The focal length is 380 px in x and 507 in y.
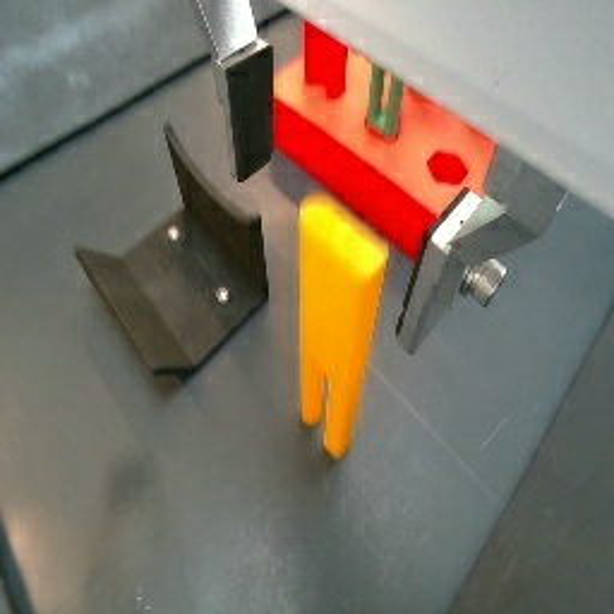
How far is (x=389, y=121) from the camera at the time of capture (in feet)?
1.090

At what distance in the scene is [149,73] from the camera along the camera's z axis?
0.465 m

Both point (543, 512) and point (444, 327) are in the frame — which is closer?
point (543, 512)

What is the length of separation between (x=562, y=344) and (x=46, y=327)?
0.430 meters

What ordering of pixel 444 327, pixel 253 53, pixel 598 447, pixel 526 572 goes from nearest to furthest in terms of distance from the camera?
pixel 253 53 < pixel 526 572 < pixel 598 447 < pixel 444 327

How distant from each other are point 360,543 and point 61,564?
192mm

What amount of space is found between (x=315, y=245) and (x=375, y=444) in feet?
0.504

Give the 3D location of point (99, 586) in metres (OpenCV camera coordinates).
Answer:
(-0.125, 0.129, 0.232)

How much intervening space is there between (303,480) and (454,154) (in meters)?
0.245

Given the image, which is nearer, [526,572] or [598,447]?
[526,572]

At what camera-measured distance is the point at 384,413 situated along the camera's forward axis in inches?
10.99

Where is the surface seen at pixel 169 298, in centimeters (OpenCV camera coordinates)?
(-11.2, -0.7, 32.0)

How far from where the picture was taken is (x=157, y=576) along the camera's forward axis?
0.234 meters

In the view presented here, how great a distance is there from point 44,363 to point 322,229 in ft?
0.882

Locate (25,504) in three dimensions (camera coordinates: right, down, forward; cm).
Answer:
(-18.7, 10.0, 25.4)

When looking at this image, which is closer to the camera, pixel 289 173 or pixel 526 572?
pixel 526 572

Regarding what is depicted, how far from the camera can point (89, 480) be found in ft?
0.855

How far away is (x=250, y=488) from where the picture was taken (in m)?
0.257

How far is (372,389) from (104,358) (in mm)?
216

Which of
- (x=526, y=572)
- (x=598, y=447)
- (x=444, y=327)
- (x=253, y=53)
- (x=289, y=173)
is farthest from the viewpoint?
(x=289, y=173)

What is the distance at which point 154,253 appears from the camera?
1.125 feet

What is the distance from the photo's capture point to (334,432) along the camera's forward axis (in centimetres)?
23.9

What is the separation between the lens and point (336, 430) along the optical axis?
0.774ft
